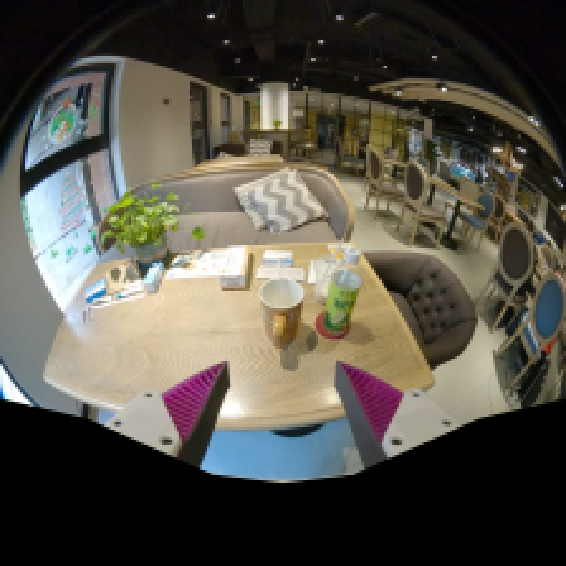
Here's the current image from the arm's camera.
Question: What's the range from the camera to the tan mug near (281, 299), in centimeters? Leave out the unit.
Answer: 48.6

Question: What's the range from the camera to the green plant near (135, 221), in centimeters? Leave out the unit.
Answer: 57.9

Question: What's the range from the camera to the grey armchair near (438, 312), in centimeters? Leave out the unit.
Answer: 76.4

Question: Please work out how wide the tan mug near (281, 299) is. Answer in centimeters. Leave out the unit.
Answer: 6.8

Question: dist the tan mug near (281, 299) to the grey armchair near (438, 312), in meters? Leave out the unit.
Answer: 0.722

